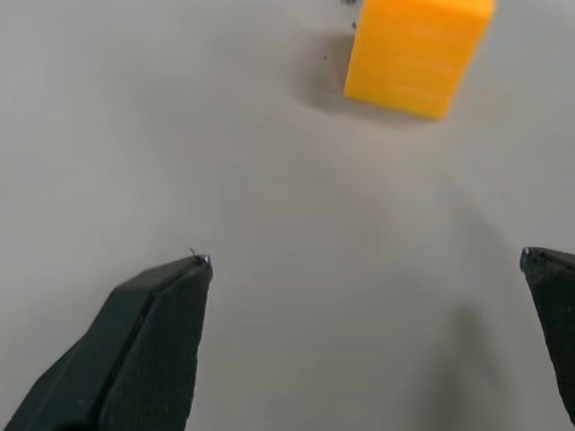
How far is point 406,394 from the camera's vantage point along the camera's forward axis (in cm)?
10.7

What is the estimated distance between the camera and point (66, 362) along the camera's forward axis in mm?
64

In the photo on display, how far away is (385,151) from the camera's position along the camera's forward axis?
0.482 feet

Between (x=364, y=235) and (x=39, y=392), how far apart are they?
8.9cm

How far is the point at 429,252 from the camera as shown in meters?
0.129

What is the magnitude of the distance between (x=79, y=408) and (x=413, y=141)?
0.121m

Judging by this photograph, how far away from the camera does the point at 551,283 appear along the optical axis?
0.281ft

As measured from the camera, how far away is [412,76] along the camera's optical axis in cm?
14.1

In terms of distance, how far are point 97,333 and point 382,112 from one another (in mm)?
115

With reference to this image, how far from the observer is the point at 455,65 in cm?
13.4

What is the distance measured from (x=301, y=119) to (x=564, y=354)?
100 millimetres

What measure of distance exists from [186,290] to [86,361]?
0.025 metres

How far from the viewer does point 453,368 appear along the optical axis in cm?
11.0

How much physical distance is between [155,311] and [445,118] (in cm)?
11.7

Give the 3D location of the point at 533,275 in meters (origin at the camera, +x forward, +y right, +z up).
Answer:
(0.093, 0.050, -0.012)

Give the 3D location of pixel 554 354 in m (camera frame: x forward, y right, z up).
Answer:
(0.083, 0.049, -0.025)

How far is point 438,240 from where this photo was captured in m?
0.131

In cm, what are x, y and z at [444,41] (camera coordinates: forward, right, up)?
(12.9, 4.2, 4.7)
